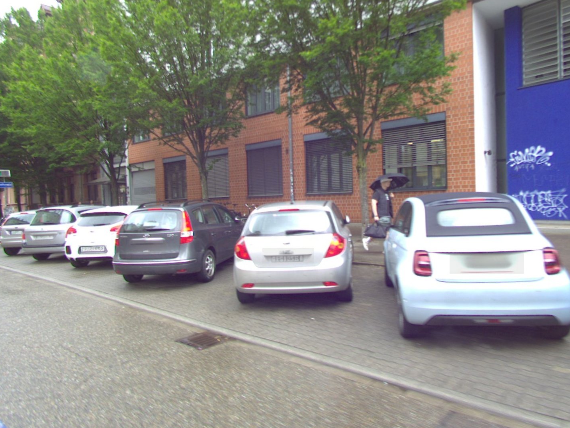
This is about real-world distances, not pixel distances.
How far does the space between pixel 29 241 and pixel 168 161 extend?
12995 mm

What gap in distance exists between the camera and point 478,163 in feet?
41.4

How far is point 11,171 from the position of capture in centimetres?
2569

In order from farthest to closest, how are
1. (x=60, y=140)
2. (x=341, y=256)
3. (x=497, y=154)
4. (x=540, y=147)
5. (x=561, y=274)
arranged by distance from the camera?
1. (x=60, y=140)
2. (x=497, y=154)
3. (x=540, y=147)
4. (x=341, y=256)
5. (x=561, y=274)

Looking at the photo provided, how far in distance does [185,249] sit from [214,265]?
0.96 meters

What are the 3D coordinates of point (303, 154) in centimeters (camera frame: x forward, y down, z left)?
(1692, -247, -77)

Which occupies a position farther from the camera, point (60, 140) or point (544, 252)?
point (60, 140)

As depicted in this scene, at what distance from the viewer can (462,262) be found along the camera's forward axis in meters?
3.91

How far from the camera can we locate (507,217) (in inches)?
154

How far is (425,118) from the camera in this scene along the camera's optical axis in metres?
11.2

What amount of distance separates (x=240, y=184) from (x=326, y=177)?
497 centimetres

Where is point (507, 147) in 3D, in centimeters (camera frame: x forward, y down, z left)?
(1589, -260, -894)

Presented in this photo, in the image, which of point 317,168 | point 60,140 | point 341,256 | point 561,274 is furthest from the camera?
point 60,140

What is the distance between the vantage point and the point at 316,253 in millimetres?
5345

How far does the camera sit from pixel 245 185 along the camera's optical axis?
19.4 meters

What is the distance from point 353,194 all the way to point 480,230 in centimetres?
1144

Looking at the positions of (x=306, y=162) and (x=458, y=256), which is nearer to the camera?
(x=458, y=256)

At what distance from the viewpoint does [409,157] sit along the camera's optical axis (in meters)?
13.8

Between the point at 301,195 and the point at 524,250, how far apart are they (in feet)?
44.2

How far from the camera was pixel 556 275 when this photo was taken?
3722 mm

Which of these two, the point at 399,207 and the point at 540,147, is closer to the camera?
the point at 399,207

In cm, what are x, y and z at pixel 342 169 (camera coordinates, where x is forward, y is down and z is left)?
(1585, -174, -228)

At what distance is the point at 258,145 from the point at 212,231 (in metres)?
11.6
